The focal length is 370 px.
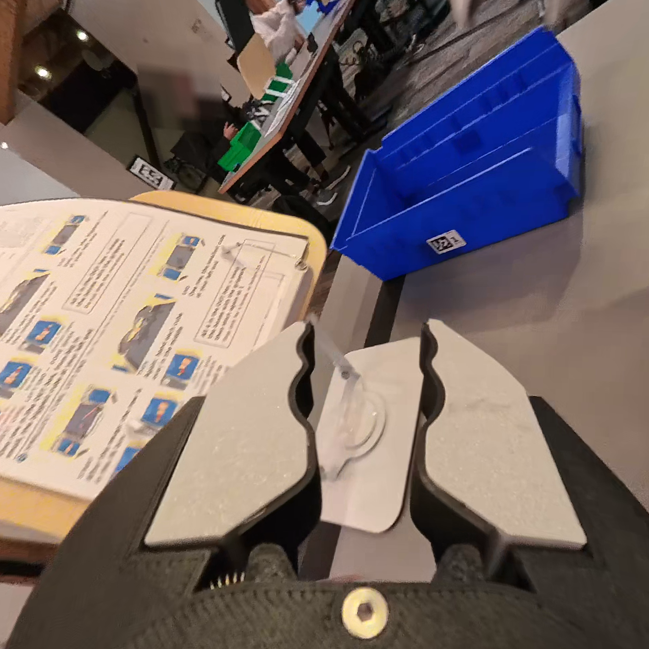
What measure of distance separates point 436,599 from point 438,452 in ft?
0.098

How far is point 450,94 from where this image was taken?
1.658 feet

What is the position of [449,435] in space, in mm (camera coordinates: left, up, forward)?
(-28, -25, 76)

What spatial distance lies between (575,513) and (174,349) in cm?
34.0

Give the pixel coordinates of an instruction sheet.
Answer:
(95, 320)

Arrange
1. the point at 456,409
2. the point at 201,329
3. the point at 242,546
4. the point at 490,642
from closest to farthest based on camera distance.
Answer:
the point at 490,642 → the point at 242,546 → the point at 456,409 → the point at 201,329

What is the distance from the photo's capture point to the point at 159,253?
0.406 metres

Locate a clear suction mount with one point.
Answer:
(366, 430)

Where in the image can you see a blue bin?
[476, 182]

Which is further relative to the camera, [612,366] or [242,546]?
[612,366]

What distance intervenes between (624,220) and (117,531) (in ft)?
1.410

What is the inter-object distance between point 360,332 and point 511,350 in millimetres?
244

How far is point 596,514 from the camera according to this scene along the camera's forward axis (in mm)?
57

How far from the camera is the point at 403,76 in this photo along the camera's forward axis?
339.5 centimetres

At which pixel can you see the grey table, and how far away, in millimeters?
(642, 344), 258 millimeters

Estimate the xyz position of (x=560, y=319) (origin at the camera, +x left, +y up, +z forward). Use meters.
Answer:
(-0.221, 0.004, 0.320)

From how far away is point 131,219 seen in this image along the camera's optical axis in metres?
0.434

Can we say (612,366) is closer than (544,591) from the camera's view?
No

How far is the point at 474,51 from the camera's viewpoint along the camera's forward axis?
256.0cm

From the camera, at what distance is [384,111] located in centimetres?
322.9

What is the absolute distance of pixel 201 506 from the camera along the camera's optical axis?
67mm
